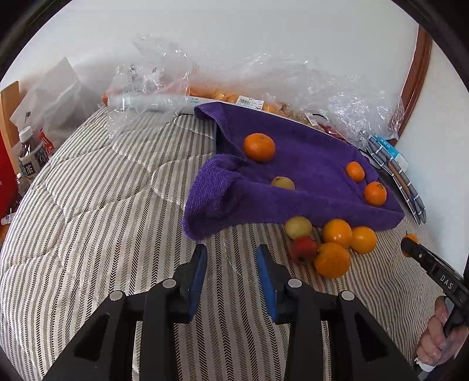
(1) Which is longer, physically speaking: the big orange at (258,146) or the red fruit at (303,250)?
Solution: The big orange.
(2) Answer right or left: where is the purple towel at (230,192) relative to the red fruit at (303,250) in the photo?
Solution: Left.
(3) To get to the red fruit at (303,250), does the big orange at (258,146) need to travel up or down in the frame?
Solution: Down.
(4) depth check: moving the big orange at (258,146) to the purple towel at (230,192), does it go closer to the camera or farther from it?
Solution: Closer.
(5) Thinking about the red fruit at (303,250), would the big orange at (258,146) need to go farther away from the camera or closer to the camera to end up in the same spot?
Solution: Closer.
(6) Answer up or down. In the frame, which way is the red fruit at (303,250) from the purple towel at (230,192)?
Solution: Down.
